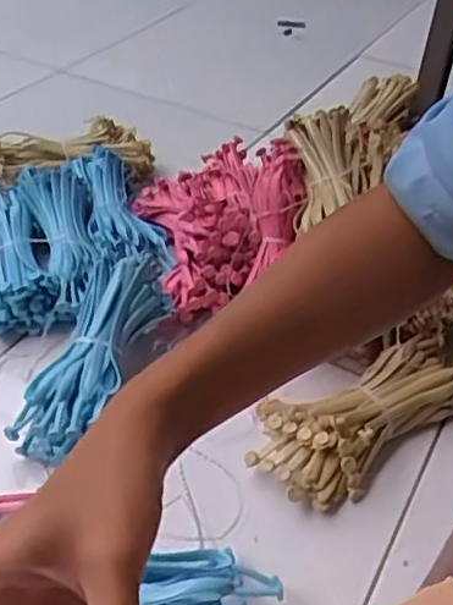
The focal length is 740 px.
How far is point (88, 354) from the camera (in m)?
0.635
